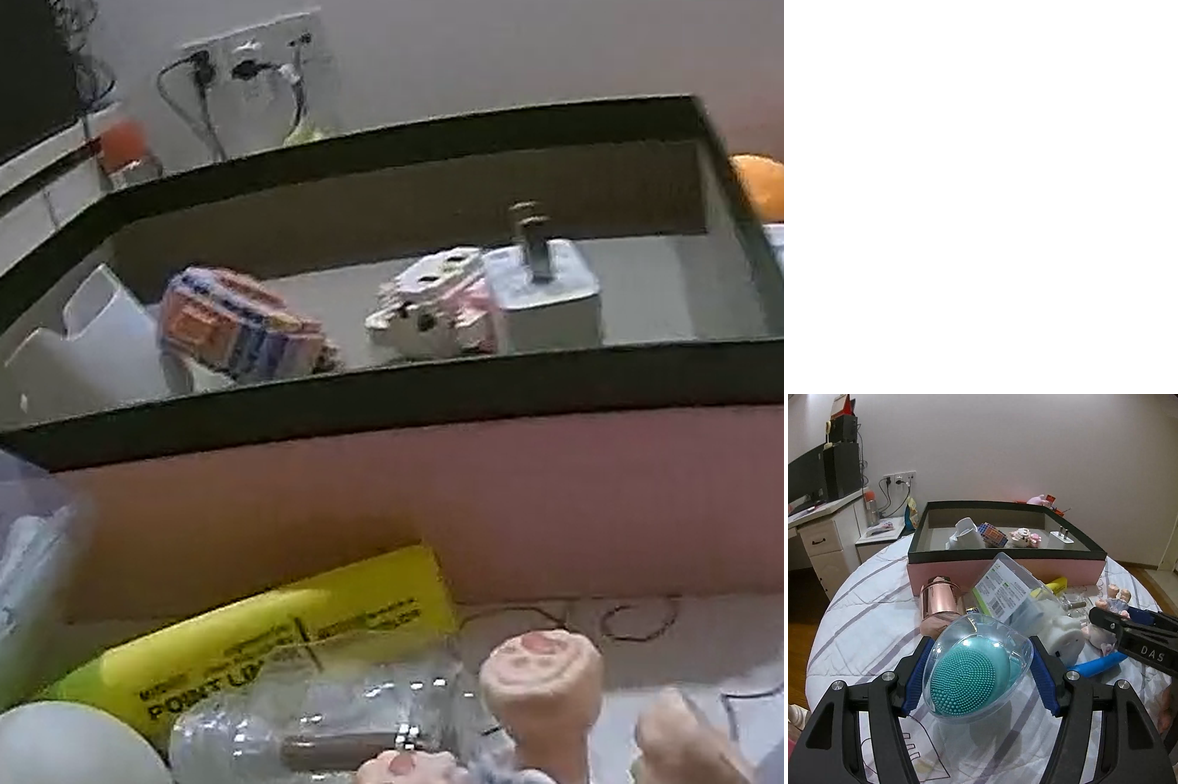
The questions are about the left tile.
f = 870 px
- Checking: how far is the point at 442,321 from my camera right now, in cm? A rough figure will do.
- 27 cm, roughly.
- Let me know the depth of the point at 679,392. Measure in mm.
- It's 152 mm away.
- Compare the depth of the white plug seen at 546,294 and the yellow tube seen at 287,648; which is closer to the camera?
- The yellow tube is nearer.
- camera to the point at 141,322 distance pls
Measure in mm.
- 273 mm.
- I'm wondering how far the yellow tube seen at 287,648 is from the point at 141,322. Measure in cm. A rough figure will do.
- It's about 14 cm.
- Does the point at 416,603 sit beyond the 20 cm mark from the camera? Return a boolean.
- false
